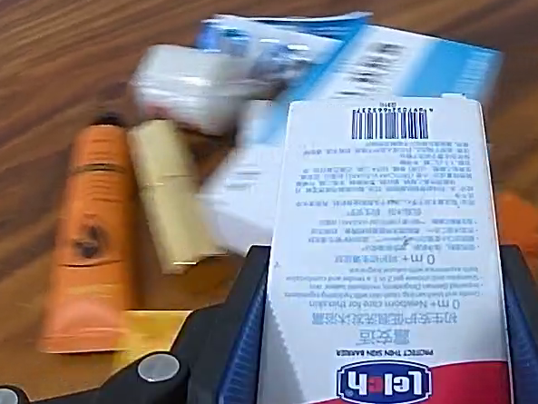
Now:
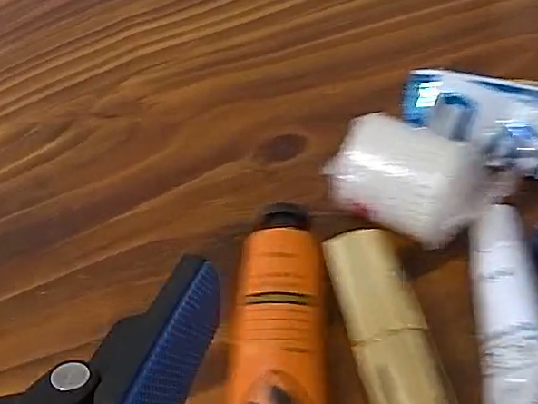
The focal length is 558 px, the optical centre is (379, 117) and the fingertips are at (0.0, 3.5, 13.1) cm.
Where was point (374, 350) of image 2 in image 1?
[153, 192]
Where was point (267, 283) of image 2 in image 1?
[86, 159]
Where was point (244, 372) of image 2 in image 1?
[67, 220]
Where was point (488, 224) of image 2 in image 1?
[248, 110]
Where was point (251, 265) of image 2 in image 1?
[76, 150]
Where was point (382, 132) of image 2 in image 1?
[169, 55]
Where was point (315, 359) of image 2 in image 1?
[119, 206]
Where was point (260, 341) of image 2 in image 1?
[79, 198]
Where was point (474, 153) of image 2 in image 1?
[233, 59]
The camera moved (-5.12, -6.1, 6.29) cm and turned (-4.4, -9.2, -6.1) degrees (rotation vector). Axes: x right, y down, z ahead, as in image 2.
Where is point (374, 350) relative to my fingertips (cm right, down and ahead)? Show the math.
Match in image 1: (153, 192)
Lens distortion: significant, but it mostly cancels in the depth
With the camera's turn undone = (153, 192) rotated by (4.4, 9.2, 6.1) degrees = (249, 128)
Shift in y = 128 - 350 = -222 px
Pixels from centre = 128 - 117 = 11 px
Depth = (focal length * move down - pixels from centre * move ahead) / shift = (558 * (-6.1) - 11 * 6.29) / (-222) = (-3403.8 - 69.19) / (-222) = -3472.99 / (-222) = 15.6 cm
Right of the camera ~ -0.2 cm
Down from the camera ~ 7.0 cm
From the fingertips = (right, down, depth) - fingertips = (-0.2, 7.0, 15.6) - (0.0, 3.5, 13.1) = (-0.2, 3.5, 2.5) cm
Between the fingers? no
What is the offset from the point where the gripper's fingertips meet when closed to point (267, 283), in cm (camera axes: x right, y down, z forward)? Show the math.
Match in image 1: (86, 159)
Lens distortion: significant, but it mostly cancels in the depth
With the camera's turn undone = (86, 159) rotated by (4.4, 9.2, 6.1) degrees = (192, 90)
Shift in y = 90 - 283 = -193 px
Pixels from centre = 90 - 117 = -27 px
Depth = (focal length * move down - pixels from centre * move ahead) / shift = (558 * (-6.1) - (-27) * 6.29) / (-193) = (-3403.8 - (-169.83)) / (-193) = -3233.97 / (-193) = 16.8 cm
Right of the camera ~ -3.5 cm
Down from the camera ~ 5.2 cm
From the fingertips = (right, down, depth) - fingertips = (-3.5, 5.2, 16.8) - (0.0, 3.5, 13.1) = (-3.5, 1.7, 3.7) cm
Between the fingers? no
